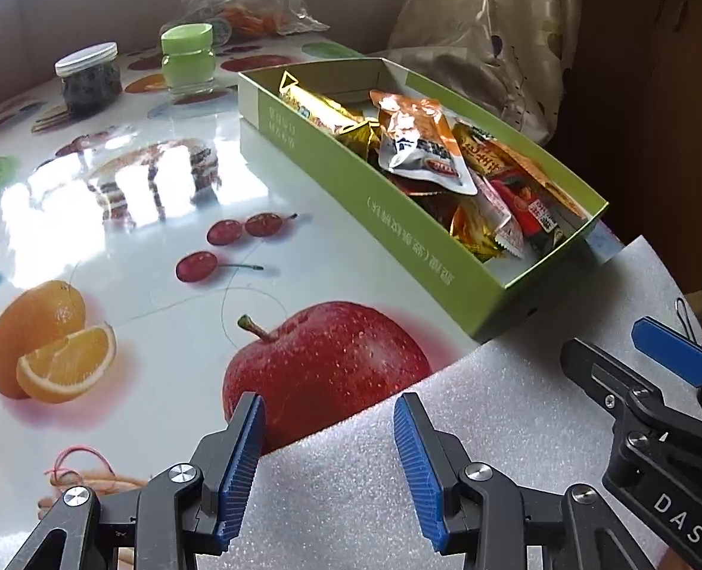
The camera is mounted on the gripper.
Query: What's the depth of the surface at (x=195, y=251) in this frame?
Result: about 16.8 cm
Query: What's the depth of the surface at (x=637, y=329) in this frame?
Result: about 15.5 cm
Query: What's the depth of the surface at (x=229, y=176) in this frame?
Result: about 21.0 cm
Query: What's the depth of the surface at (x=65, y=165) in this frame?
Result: about 20.7 cm
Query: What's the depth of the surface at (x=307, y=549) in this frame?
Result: about 9.1 cm
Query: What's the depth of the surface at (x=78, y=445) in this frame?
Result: about 10.1 cm
